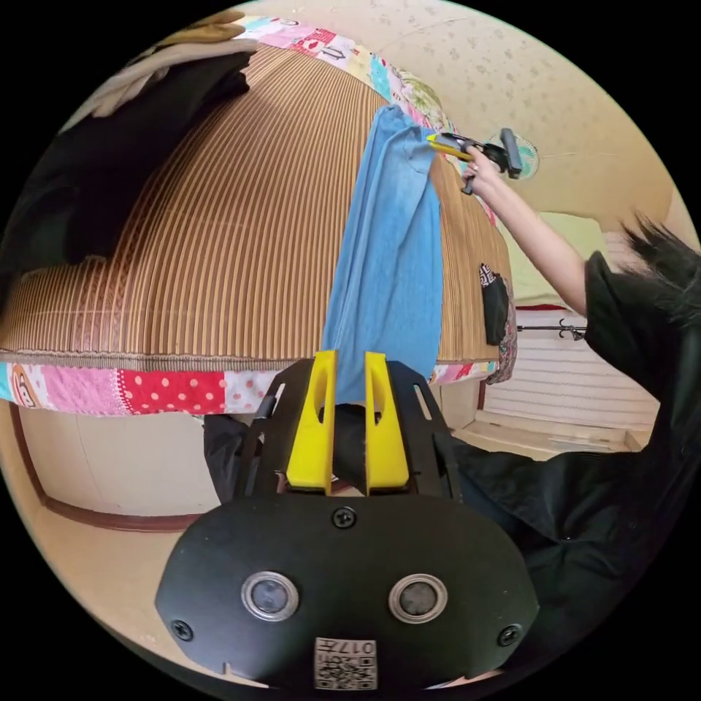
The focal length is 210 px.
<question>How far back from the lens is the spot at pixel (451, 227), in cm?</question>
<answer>52.9 cm</answer>
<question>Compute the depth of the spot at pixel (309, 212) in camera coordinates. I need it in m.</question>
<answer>0.255 m</answer>
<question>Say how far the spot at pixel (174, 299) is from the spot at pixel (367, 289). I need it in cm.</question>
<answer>26.3 cm</answer>
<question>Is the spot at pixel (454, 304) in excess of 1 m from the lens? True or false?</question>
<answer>False</answer>
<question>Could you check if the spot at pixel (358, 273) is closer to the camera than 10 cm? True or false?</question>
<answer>False</answer>
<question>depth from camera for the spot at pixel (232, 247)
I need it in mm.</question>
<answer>197 mm</answer>
